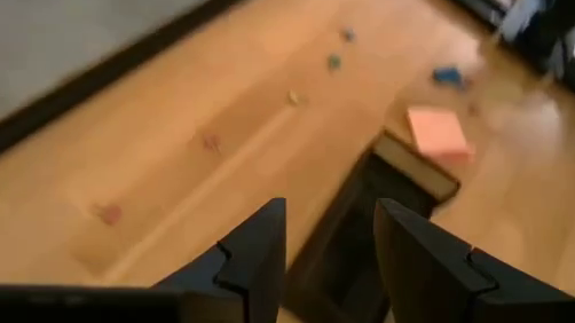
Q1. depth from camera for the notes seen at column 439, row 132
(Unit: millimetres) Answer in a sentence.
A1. The depth of the notes seen at column 439, row 132 is 481 millimetres.

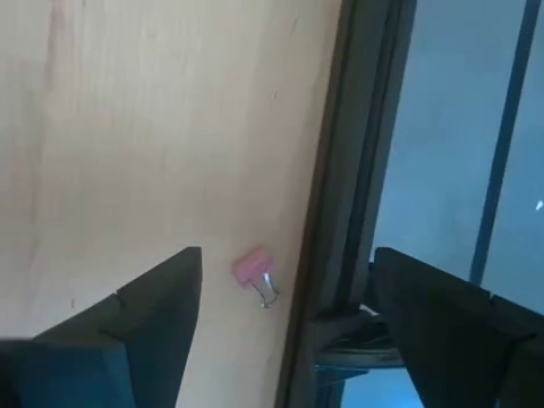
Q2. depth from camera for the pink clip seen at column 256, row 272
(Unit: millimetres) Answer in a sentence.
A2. The depth of the pink clip seen at column 256, row 272 is 148 millimetres.

